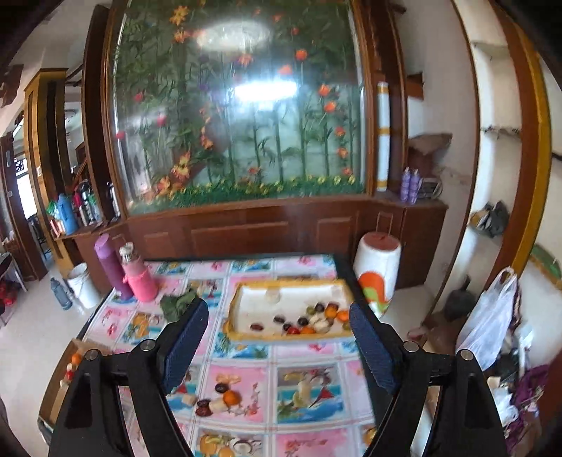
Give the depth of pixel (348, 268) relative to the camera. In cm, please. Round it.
Close to 64 centimetres.

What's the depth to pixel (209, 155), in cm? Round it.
Depth: 127 centimetres.

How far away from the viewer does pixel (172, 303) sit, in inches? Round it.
I'd say 20 inches.

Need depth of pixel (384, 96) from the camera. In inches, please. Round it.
Its depth is about 44 inches.

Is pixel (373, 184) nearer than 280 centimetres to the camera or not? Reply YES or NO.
YES.

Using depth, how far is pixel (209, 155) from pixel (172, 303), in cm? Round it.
About 106 centimetres, straight-line.

